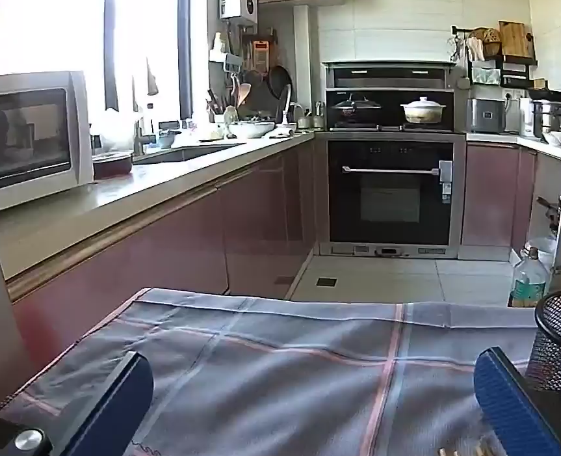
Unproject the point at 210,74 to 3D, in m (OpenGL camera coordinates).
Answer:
(-0.433, 0.922, -2.269)

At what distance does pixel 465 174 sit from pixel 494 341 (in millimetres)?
2145

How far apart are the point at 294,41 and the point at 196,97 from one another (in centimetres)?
95.1

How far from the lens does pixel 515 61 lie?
2365mm

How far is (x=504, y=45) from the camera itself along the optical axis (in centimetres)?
234.8

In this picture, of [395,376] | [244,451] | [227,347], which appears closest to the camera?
[244,451]

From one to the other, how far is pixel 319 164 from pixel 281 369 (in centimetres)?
219.4

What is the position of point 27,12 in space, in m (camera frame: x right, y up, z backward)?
(-0.907, 0.759, -1.049)

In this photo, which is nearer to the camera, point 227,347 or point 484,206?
point 227,347

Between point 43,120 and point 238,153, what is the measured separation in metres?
0.685

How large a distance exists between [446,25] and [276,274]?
2.199 m

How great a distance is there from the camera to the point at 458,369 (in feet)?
0.991

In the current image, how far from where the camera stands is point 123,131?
4.675 feet

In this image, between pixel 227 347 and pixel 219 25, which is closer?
pixel 227 347

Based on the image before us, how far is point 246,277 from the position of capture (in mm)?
1356

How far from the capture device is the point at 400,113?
8.234ft

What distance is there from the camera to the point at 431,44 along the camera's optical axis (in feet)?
8.348

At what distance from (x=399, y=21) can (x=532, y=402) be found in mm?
3041

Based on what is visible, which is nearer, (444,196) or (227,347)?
(227,347)

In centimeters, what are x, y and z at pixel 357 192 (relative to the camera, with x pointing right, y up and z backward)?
(47.4, 22.4, -245.0)

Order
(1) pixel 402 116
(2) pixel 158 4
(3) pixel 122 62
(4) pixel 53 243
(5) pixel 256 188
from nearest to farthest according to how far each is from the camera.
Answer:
(4) pixel 53 243 → (5) pixel 256 188 → (3) pixel 122 62 → (2) pixel 158 4 → (1) pixel 402 116

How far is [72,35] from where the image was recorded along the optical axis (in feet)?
4.339

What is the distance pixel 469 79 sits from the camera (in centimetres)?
249.5
